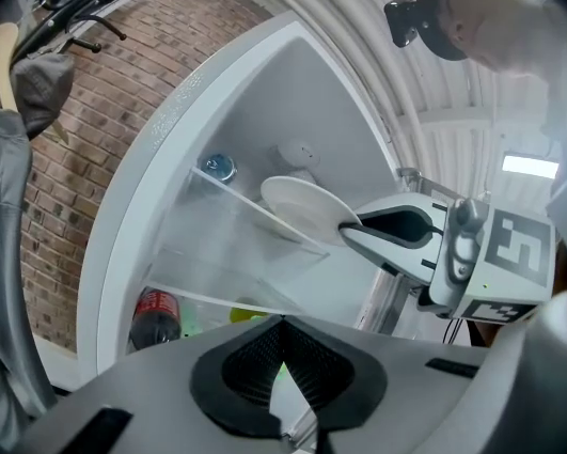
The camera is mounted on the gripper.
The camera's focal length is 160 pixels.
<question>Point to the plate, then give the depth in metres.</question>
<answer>(306, 208), 0.18 meters</answer>
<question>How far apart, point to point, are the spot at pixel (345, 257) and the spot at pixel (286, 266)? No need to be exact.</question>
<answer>Approximately 0.22 meters.</answer>
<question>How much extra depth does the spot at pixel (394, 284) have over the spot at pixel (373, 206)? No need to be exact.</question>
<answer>Approximately 0.14 meters.</answer>
